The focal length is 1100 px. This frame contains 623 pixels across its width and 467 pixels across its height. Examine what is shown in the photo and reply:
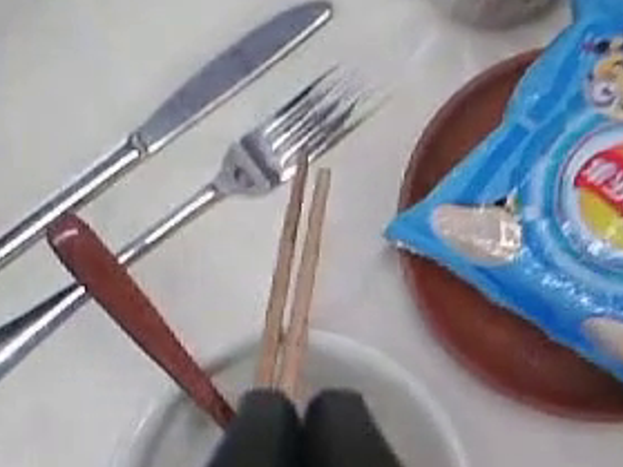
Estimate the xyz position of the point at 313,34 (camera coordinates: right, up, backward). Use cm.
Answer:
(0.1, 8.6, -47.1)

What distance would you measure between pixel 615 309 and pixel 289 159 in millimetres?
144

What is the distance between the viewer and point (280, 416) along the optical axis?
10.9 centimetres

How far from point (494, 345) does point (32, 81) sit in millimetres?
223

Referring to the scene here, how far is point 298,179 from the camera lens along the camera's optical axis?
0.458 meters

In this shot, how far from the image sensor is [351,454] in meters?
0.100

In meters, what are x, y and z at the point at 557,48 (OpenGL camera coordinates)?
(0.095, 0.072, -0.427)

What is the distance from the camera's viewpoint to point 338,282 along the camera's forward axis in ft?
1.480

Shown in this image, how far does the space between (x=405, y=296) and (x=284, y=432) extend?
34.8 cm

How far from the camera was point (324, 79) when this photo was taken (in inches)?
18.41

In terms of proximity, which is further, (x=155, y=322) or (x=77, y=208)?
(x=77, y=208)

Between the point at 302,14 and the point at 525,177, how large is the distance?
12.5cm

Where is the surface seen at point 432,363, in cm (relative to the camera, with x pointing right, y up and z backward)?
(4.8, -5.2, -44.5)

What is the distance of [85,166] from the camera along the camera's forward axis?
460 mm

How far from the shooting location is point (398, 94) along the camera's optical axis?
466mm

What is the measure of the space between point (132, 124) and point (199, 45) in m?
0.045

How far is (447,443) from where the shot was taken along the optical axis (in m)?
0.395

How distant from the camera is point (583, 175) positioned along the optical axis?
1.355 ft

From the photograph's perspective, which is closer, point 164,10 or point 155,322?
point 155,322

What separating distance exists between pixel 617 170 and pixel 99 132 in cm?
21.0
